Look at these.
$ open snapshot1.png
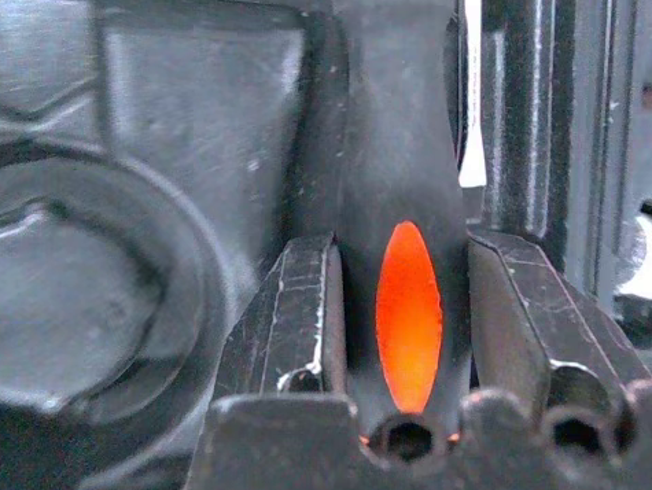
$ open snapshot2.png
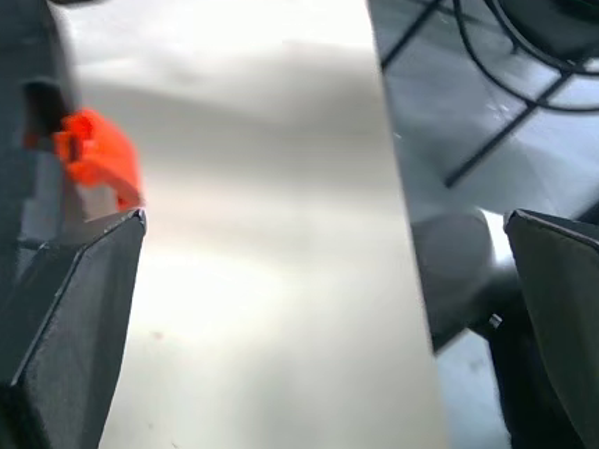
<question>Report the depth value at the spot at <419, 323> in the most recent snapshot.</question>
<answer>24 centimetres</answer>
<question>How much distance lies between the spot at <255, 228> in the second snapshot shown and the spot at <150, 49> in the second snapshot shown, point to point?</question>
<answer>13 centimetres</answer>
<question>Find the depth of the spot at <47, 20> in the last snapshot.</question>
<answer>21 centimetres</answer>
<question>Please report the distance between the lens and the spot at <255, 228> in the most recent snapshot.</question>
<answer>25 centimetres</answer>
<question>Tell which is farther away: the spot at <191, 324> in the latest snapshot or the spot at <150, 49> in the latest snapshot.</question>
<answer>the spot at <150, 49> in the latest snapshot</answer>
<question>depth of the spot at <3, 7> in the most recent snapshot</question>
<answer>22 centimetres</answer>
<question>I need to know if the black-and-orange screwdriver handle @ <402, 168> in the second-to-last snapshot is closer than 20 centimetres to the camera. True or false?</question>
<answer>true</answer>
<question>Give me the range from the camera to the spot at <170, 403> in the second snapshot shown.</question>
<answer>19 centimetres</answer>
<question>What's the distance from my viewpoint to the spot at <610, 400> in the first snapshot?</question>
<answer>6 centimetres</answer>
